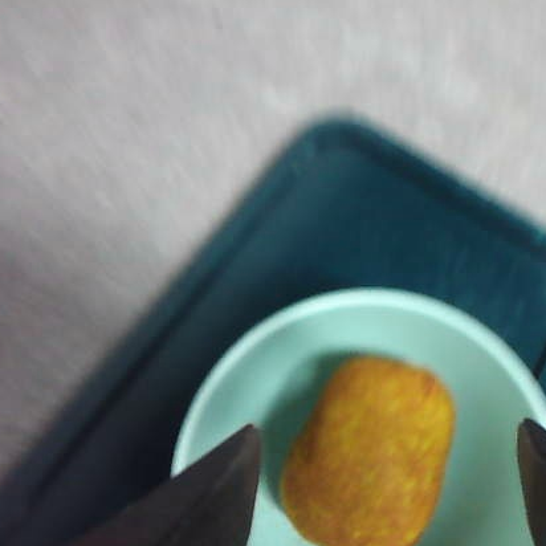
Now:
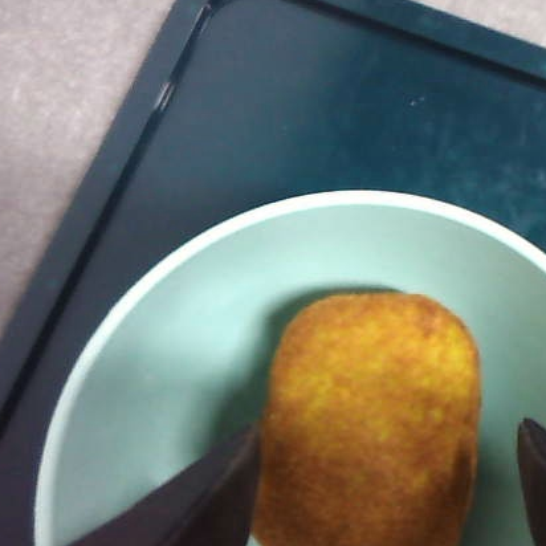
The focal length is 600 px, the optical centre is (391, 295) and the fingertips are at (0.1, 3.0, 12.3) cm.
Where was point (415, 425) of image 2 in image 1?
[411, 448]
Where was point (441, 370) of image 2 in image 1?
[433, 417]
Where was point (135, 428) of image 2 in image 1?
[228, 414]
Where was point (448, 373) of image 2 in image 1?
[436, 420]
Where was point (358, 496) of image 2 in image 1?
[368, 488]
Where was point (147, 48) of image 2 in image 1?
[266, 162]
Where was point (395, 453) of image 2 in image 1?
[396, 464]
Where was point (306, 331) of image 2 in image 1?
[352, 375]
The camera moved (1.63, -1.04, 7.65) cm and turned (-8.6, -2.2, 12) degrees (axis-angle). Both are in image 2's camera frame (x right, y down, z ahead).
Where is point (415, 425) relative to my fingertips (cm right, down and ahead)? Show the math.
Match in image 1: (411, 448)
Lens distortion: small
Without the rotation = (411, 448) rotated by (8.6, 2.2, -12) degrees = (455, 346)
Parallax in y = 346 − 425 = -79 px
Pixels from centre = 346 − 295 = 51 px
Depth = (focal length × move down − pixels from centre × move ahead) / parallax = (600 × (-1.04) − 51 × 7.65) / (-79) = (-624 − 390.15) / (-79) = -1014.15 / (-79) = 12.8 cm
Right of the camera = (x − centre x) × depth / focal length = (415 − 391) × 12.8 / 600 = 0.5 cm
Down from the camera = (y − centre y) × depth / focal length = (425 − 295) × 12.8 / 600 = 2.8 cm
From the fingertips = (right, down, depth) − fingertips = (0.5, 2.8, 12.8) − (0.1, 3.0, 12.3) = (0.4, -0.2, 0.5) cm
Between the fingers? maybe
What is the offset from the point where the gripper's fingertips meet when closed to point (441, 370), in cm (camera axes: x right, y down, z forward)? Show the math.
Match in image 1: (433, 417)
Lens distortion: small
Without the rotation = (433, 417) rotated by (8.6, 2.2, -12) degrees = (470, 313)
Parallax in y = 313 − 370 = -57 px
Pixels from centre = 313 − 295 = 18 px
Depth = (focal length × move down − pixels from centre × move ahead) / parallax = (600 × (-1.04) − 18 × 7.65) / (-57) = (-624 − 137.7) / (-57) = -761.7 / (-57) = 13.4 cm
Right of the camera = (x − centre x) × depth / focal length = (441 − 391) × 13.4 / 600 = 1.1 cm
Down from the camera = (y − centre y) × depth / focal length = (370 − 295) × 13.4 / 600 = 1.7 cm
From the fingertips = (right, down, depth) − fingertips = (1.1, 1.7, 13.4) − (0.1, 3.0, 12.3) = (1.0, -1.3, 1.1) cm
Between the fingers? maybe
